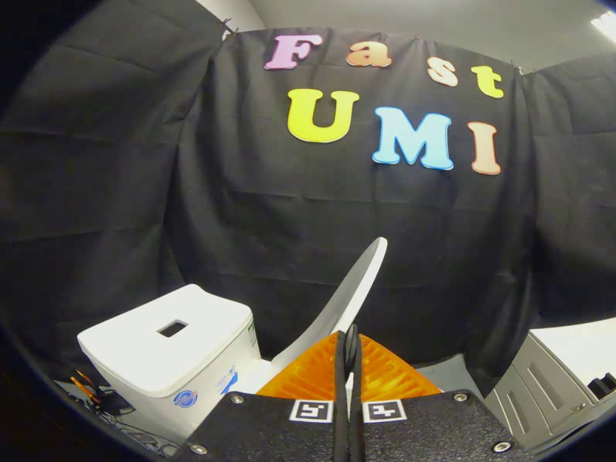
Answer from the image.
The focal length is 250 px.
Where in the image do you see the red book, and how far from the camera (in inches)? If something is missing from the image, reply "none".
none
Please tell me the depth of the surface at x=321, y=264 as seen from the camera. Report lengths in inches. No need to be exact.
42
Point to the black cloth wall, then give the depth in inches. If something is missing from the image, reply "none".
x=346, y=217, 41 in
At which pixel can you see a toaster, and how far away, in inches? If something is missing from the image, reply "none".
none
